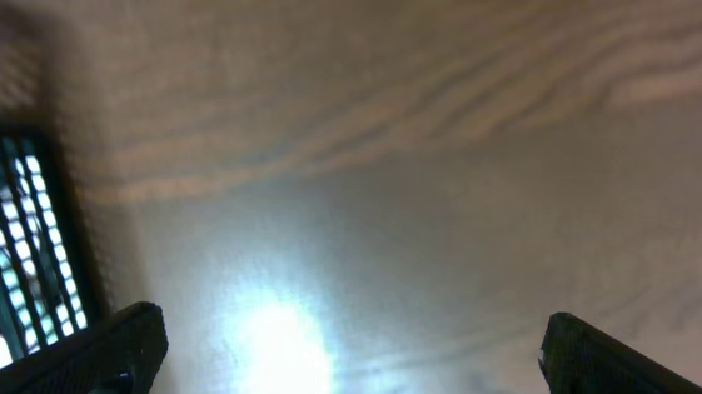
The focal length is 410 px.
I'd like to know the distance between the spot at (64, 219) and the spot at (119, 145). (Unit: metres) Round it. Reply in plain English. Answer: From the spot at (64, 219) to the spot at (119, 145) it is 0.06 m.
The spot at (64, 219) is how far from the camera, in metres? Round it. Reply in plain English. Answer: The spot at (64, 219) appears at a camera distance of 0.28 m.
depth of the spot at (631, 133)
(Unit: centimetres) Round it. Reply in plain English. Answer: The camera sees the spot at (631, 133) at a depth of 28 cm.
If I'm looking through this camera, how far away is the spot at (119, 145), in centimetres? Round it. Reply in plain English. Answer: The spot at (119, 145) appears at a camera distance of 28 cm.
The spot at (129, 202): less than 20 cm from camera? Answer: nope
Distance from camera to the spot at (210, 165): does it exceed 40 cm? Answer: nope
